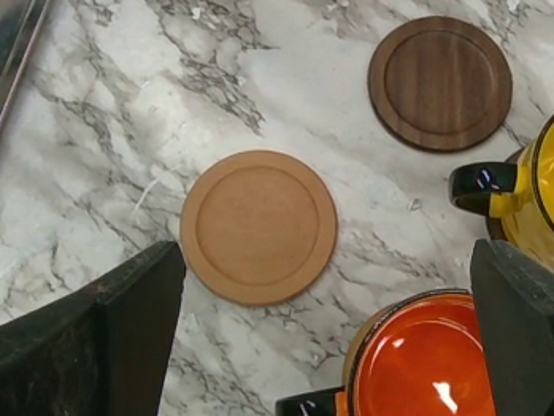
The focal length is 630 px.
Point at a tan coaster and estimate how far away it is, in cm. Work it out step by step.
Location: (259, 223)
Endpoints: (204, 173), (313, 282)
Span in pixels = √((313 − 204)² + (282 − 173)²) = 154 px
Real span ≈ 9.1 cm
Depth = focal length × real span ÷ span in pixels = 630 × 9.1 ÷ 154 = 37.2 cm
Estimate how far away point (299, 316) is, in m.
0.35
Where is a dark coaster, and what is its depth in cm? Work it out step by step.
Location: (438, 83)
Endpoints: (369, 84), (511, 84)
Span in pixels = 511 − 369 = 142 px
Real span ≈ 8.9 cm
Depth = focal length × real span ÷ span in pixels = 630 × 8.9 ÷ 142 = 39.5 cm
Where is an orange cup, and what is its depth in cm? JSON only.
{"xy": [413, 400], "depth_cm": 33.3}
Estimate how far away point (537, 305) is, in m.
0.10
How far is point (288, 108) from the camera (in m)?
0.39
